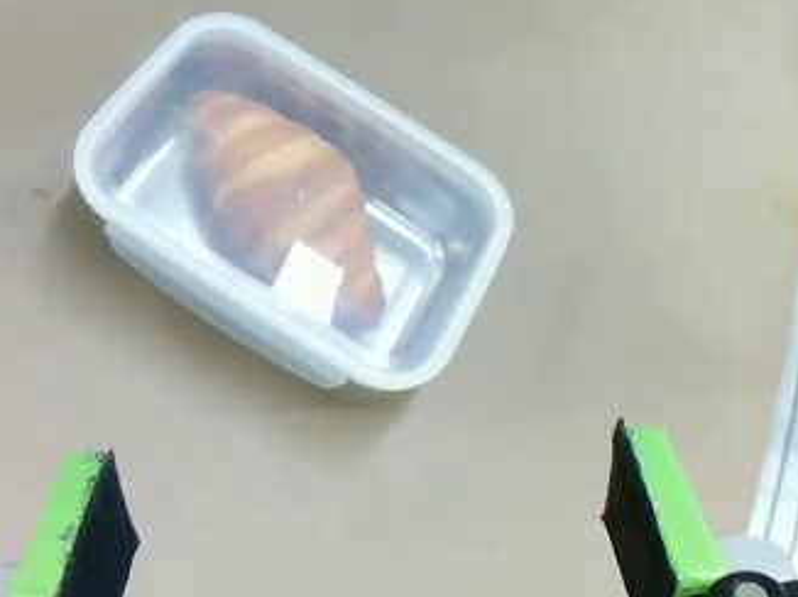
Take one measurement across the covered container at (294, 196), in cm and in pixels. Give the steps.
Actual size ≈ 19.5 cm
Edges: (113, 95), (468, 321)
Size in pixels = sqrt((468 - 113)^2 + (321 - 95)^2) = 421 px
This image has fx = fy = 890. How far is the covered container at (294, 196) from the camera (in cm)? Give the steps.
Distance from the camera = focal length * actual size / size in pixels = 890 * 19.5 / 421 = 41.2 cm
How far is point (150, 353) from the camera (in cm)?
40.4
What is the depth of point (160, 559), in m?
0.361
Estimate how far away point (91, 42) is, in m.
0.476
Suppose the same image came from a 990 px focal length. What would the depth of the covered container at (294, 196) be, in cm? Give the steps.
Distance from the camera = focal length * actual size / size in pixels = 990 * 19.5 / 421 = 45.9 cm
